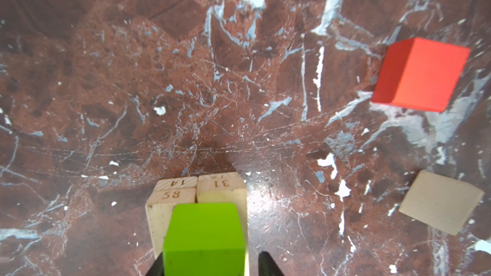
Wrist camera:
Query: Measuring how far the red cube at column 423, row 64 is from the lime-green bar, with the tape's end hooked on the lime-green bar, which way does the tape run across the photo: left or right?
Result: right
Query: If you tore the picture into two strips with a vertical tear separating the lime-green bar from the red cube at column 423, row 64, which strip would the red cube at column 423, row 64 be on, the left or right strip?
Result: right
